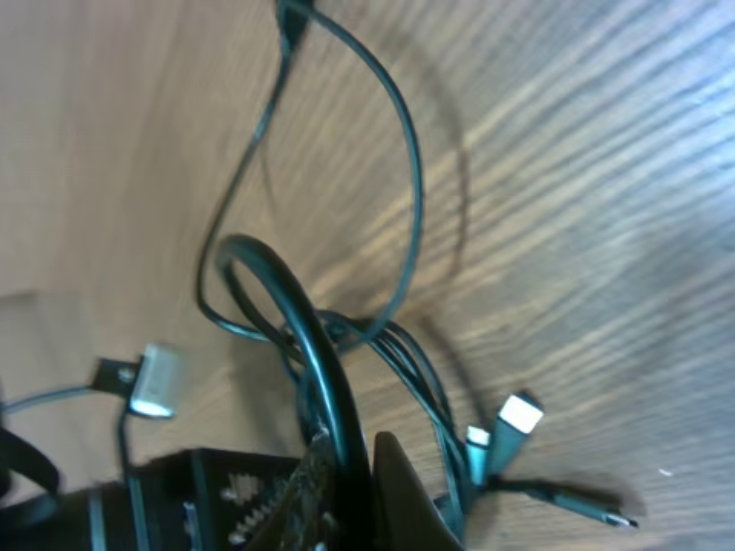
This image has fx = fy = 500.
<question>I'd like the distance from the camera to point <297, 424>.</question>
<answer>0.338 meters</answer>
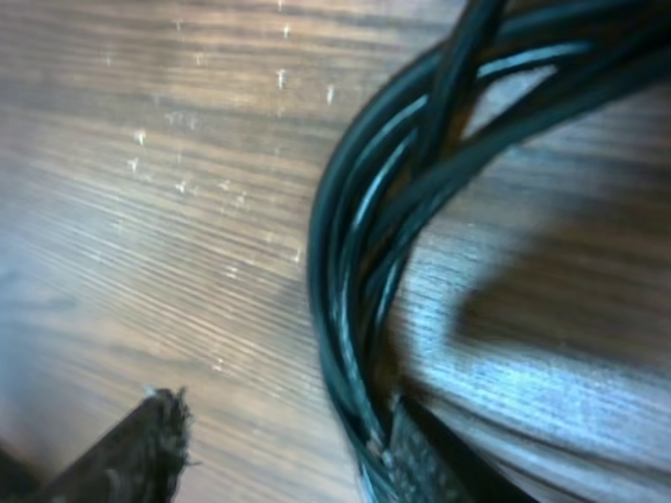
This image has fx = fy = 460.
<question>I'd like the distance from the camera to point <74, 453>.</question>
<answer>0.260 meters</answer>
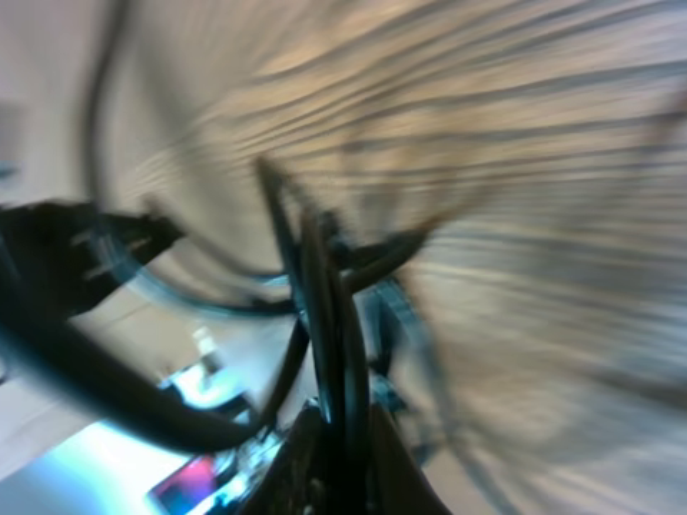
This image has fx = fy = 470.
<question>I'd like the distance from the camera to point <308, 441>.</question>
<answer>0.073 meters</answer>
